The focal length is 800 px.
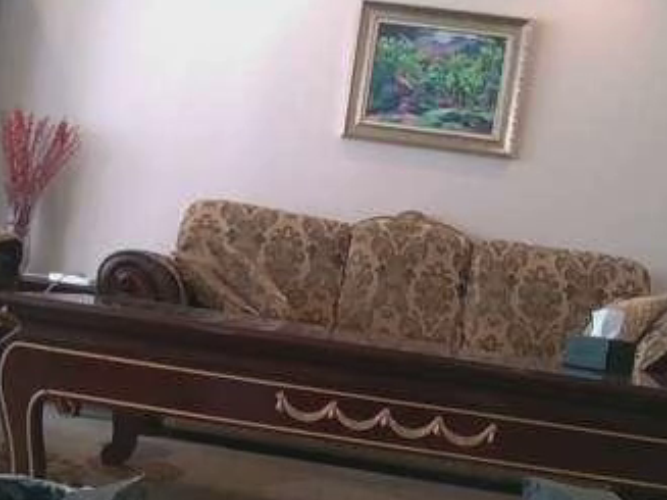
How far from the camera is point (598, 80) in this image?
12.496ft

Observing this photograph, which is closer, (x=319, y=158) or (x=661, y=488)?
(x=661, y=488)

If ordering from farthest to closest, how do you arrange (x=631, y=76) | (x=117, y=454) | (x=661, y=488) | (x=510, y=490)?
(x=631, y=76) → (x=510, y=490) → (x=117, y=454) → (x=661, y=488)

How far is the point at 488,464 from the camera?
1634 millimetres

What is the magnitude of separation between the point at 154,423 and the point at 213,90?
178.6cm

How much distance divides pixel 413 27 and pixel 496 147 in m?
0.69

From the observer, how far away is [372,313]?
11.294 feet

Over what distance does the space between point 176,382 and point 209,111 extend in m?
2.45

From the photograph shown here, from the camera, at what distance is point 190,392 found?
165.9 cm

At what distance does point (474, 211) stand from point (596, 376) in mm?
2187

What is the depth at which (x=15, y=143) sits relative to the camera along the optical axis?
3688mm

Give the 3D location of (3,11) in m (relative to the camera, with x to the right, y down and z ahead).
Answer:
(-1.649, -1.188, 3.985)

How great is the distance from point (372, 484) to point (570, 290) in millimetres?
1320

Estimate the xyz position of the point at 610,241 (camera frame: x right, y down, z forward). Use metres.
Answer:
(1.279, -0.032, 3.756)

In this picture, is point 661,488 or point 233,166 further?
point 233,166

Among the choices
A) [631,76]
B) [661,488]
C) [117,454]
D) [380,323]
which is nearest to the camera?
[661,488]

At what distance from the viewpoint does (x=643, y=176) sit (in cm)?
376.6

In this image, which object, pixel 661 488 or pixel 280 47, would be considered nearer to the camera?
pixel 661 488

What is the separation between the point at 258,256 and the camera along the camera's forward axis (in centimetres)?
350.2

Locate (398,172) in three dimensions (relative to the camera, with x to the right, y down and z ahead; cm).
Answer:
(30.4, -36.1, 383.5)

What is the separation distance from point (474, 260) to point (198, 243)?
1.21m

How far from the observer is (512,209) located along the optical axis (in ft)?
12.45

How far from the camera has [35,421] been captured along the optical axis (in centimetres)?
167.5
